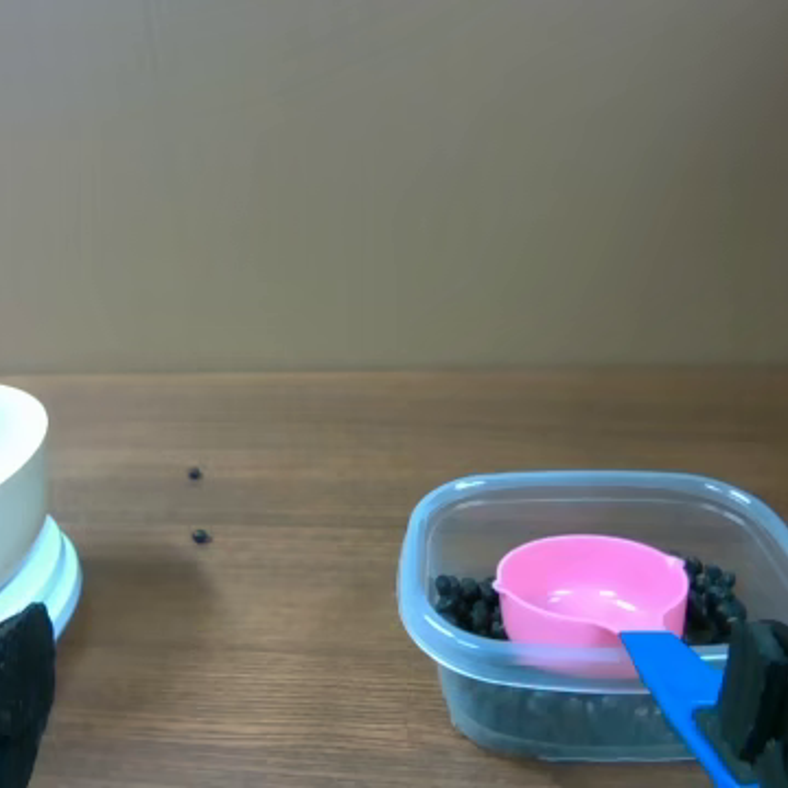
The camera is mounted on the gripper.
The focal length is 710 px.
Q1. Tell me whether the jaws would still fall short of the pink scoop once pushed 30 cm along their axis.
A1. nope

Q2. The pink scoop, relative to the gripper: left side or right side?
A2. right

